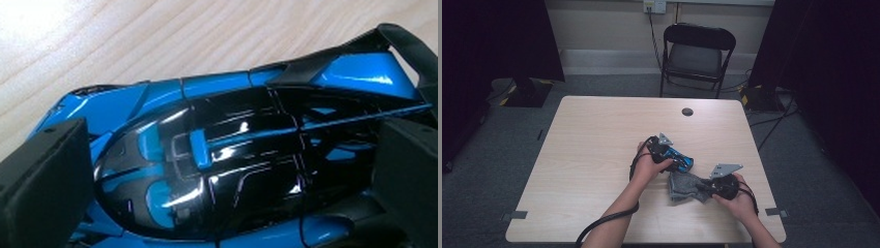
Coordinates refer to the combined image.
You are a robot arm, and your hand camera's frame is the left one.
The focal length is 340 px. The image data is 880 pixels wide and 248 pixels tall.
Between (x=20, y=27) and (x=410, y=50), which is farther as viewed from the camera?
(x=20, y=27)

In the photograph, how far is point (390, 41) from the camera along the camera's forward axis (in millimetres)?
120

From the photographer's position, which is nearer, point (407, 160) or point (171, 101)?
point (407, 160)

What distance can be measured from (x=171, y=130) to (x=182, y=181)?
0.055ft

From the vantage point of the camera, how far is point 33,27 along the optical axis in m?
0.15

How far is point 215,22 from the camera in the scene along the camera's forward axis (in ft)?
0.54

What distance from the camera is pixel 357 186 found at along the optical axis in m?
0.10

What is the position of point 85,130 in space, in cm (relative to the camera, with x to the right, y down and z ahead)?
(-3.4, 0.2, 8.5)

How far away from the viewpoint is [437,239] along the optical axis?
0.07 metres

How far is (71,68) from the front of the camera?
14.3 cm

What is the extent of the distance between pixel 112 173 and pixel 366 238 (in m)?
0.08

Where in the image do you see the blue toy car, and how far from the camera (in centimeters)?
(236,168), 9.3 centimeters

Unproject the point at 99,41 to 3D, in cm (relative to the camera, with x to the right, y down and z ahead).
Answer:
(-5.5, -3.8, 15.1)

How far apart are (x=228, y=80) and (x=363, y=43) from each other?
50 mm

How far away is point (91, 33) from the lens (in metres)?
0.15

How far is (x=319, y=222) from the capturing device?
0.10 m

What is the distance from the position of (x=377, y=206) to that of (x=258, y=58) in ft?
0.27

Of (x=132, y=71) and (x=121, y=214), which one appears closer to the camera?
(x=121, y=214)
